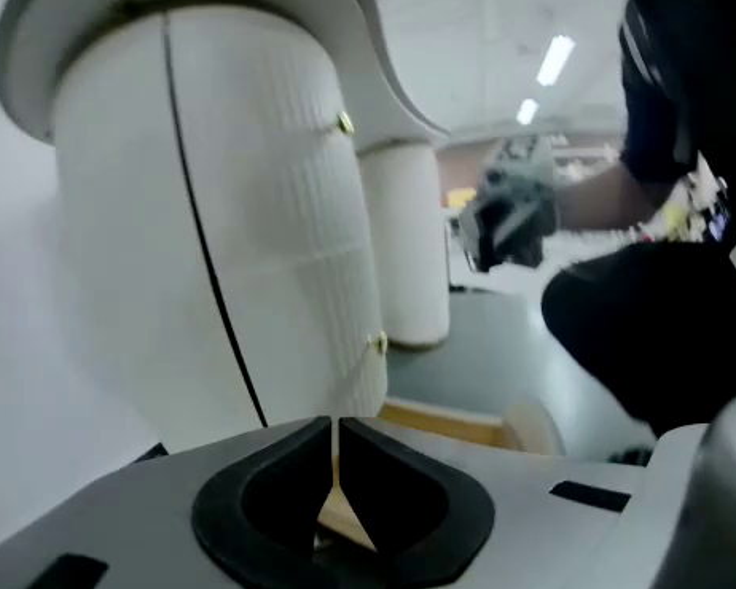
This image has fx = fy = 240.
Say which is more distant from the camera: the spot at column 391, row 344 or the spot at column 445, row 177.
the spot at column 445, row 177
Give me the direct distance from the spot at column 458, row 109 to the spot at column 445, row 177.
195.5 centimetres
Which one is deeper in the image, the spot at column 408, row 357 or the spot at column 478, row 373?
the spot at column 408, row 357
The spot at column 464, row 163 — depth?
595.2 centimetres
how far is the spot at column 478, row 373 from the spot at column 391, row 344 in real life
37.4 centimetres
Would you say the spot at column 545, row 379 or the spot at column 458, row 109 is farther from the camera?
the spot at column 458, row 109
